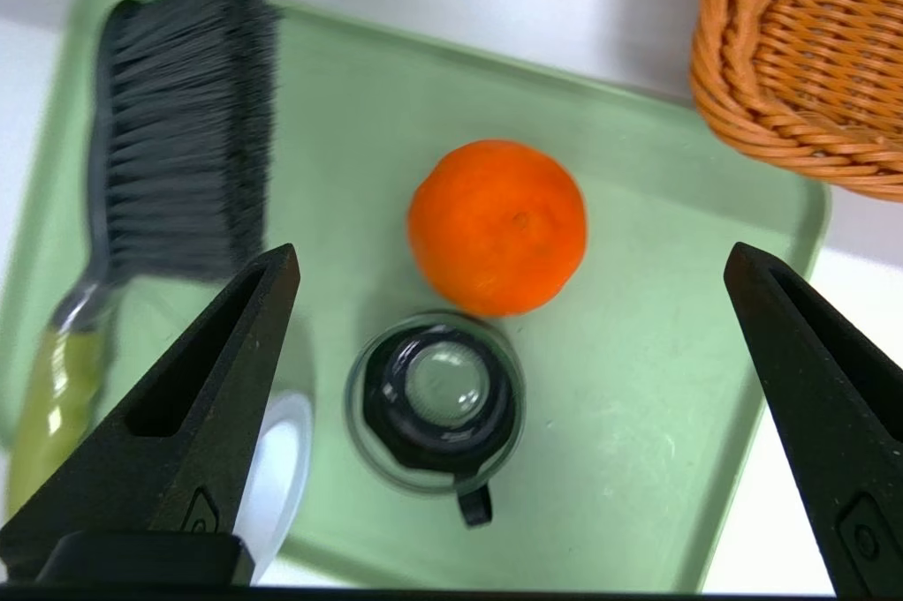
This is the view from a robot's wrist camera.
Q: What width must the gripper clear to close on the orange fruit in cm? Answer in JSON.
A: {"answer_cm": 6.7}
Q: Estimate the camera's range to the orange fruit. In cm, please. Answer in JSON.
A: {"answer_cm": 21.0}
